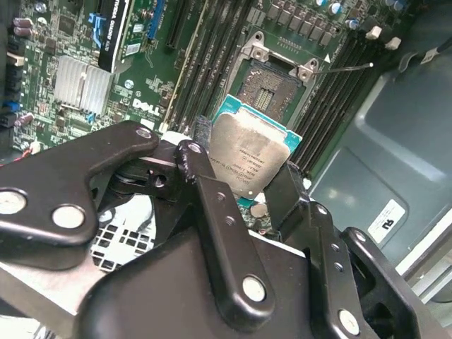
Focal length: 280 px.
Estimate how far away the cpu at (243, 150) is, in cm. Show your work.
Real size ~ 4.1 cm
Opposite edges: (211, 131), (278, 171)
Apparent size = sqrt((278 - 211)**2 + (171 - 131)**2) = 78 px
Distance = focal length * real size / apparent size = 280 * 4.1 / 78 = 14.7 cm
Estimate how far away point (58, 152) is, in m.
0.075
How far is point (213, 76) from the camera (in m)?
0.256
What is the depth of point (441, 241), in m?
0.156
